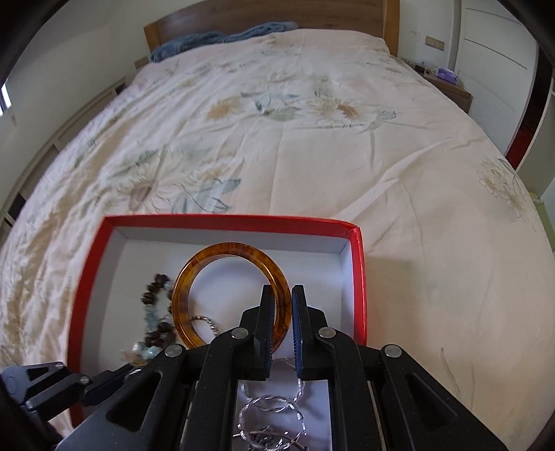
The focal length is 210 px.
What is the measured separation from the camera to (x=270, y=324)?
87mm

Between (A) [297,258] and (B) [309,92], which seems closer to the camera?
(A) [297,258]

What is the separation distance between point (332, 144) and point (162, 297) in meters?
0.215

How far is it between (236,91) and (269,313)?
1.405ft

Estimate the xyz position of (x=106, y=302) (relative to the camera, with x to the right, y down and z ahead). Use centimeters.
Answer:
(-15.9, 5.9, 13.7)

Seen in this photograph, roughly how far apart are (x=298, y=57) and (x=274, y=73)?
24.8 cm

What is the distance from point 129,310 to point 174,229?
0.081 meters

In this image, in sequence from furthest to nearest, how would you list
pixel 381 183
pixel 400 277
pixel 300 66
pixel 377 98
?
pixel 300 66, pixel 377 98, pixel 381 183, pixel 400 277

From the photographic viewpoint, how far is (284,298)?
0.116m

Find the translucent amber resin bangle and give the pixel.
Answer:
[229,295]

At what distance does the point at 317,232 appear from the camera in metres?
0.130

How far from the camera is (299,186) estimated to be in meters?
0.178

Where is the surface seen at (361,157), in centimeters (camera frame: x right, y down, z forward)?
(7.7, -7.7, 19.0)

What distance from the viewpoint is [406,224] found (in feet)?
0.477

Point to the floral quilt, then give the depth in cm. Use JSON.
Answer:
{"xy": [312, 138], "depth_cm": 21.8}

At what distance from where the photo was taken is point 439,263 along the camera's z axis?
126mm

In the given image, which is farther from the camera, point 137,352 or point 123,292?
point 123,292

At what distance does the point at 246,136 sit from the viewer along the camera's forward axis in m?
0.237

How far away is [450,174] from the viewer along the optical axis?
0.167 meters
